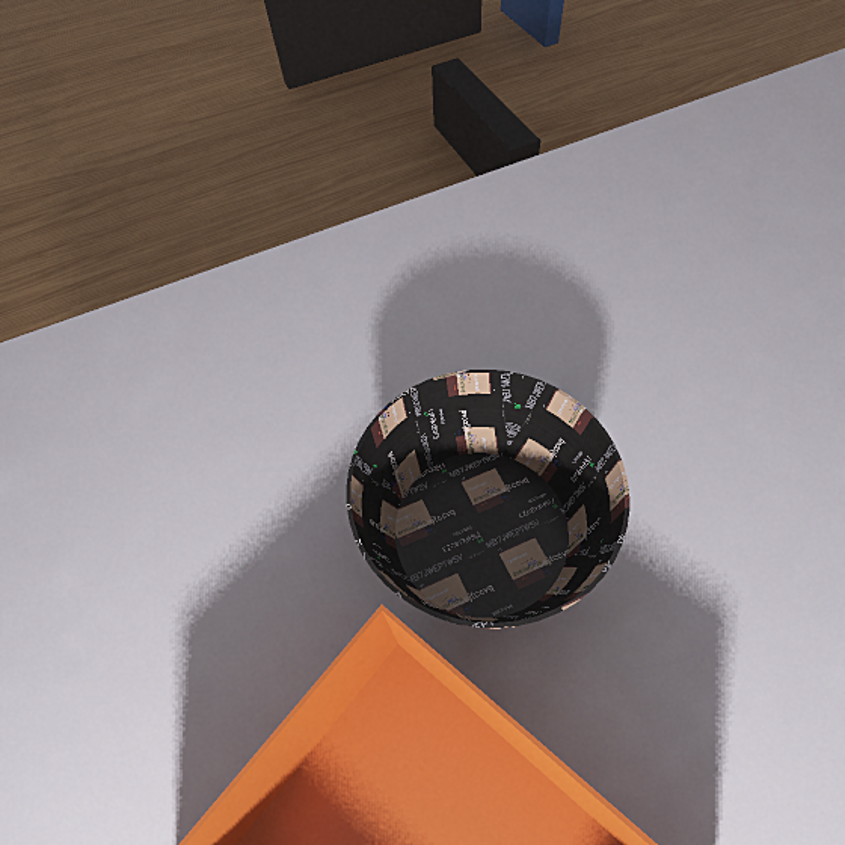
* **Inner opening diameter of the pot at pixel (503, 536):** 22.2 cm
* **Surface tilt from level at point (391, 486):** 75°
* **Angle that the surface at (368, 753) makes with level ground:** 0°
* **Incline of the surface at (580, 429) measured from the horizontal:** 78°
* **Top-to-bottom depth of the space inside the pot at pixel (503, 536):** 10.6 cm
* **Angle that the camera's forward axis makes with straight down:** 31°
